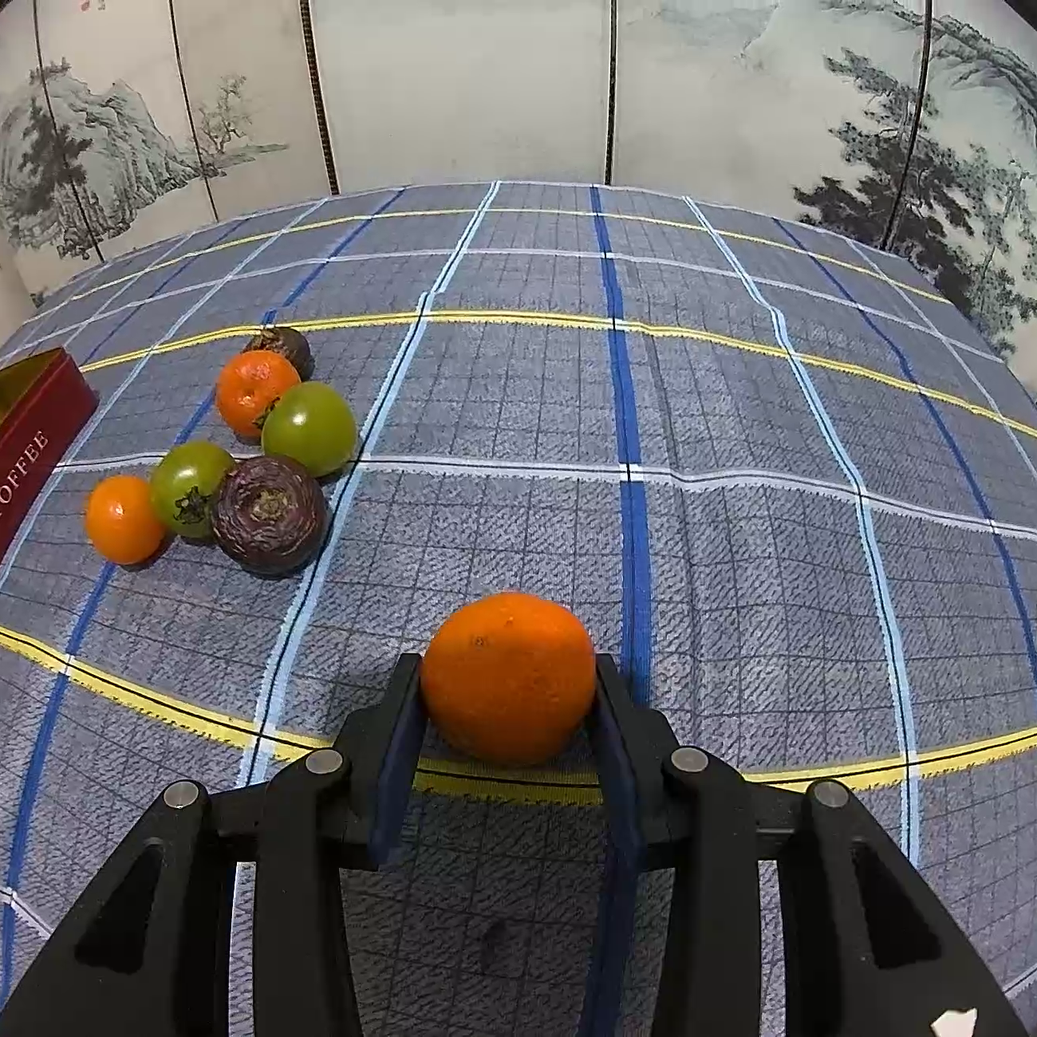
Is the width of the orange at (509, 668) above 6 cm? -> Nope.
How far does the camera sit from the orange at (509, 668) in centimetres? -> 9.4 cm.
